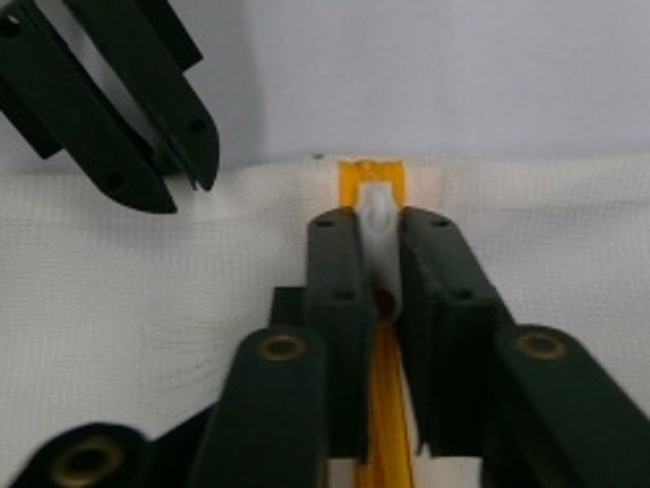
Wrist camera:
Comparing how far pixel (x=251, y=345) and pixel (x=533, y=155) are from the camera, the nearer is pixel (x=251, y=345).
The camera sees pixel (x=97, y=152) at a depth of 0.09 m.
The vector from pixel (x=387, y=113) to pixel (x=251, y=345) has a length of 0.07 m.
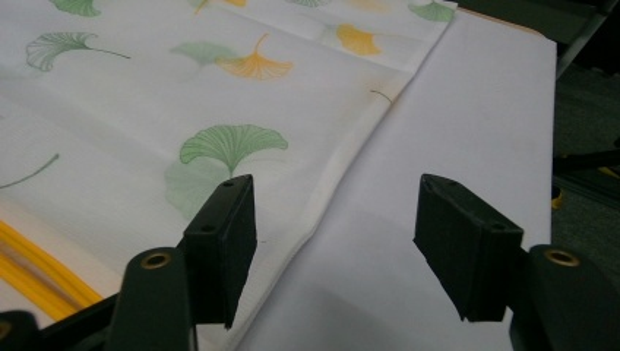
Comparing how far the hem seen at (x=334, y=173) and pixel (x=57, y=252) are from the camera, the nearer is pixel (x=57, y=252).
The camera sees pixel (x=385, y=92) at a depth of 0.24 m.
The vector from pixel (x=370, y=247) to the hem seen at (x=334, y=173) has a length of 0.05 m.
